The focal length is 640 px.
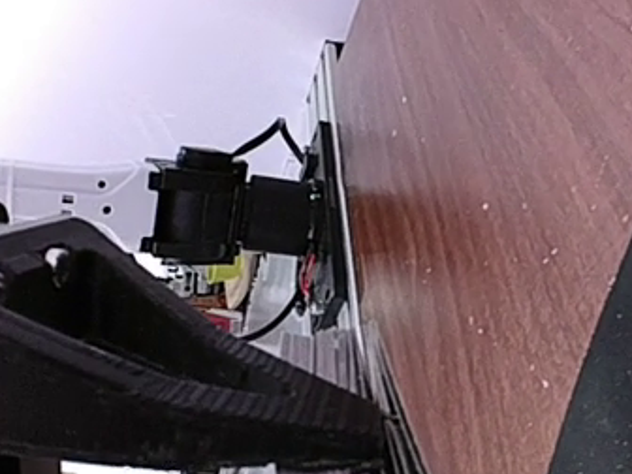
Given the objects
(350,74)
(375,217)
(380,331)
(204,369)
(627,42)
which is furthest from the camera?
(350,74)

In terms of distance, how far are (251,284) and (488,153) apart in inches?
27.44

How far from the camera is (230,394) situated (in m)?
0.091

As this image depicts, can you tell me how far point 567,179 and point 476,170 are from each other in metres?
0.071

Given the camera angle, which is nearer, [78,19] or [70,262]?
[70,262]

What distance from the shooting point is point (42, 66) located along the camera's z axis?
26.50 inches

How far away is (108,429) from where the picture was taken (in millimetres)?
80

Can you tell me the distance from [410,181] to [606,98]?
0.175m

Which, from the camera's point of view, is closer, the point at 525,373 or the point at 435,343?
the point at 525,373

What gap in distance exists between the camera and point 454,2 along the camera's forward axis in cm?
32.2

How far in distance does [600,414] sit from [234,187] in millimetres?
374

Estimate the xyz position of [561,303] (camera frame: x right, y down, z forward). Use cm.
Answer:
(8.0, 2.2, 19.8)

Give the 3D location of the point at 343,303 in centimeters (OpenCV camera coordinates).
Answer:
(1.9, 4.8, 45.8)

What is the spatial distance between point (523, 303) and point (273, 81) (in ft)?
1.745

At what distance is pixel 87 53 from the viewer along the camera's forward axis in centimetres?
66.2

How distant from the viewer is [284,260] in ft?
2.298

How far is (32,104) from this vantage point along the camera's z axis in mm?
717

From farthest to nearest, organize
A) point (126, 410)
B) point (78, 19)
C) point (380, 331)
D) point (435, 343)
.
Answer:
1. point (78, 19)
2. point (380, 331)
3. point (435, 343)
4. point (126, 410)

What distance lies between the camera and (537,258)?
0.712ft

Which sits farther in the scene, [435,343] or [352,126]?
[352,126]

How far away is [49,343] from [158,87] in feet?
2.186

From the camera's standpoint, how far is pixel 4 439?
7.7cm

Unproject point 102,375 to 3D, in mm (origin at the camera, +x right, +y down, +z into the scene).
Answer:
(-29, 18, 80)
